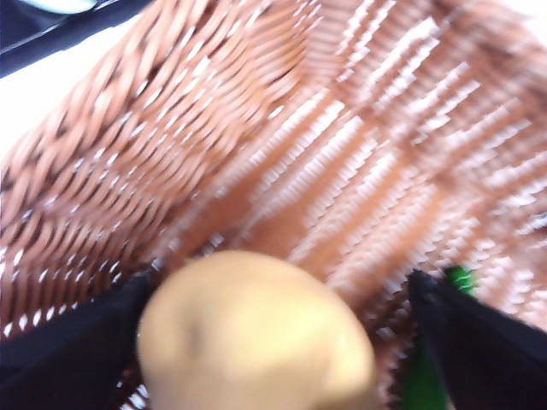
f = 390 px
distance, fingertips to the potato near (257, 337)	1.5 in
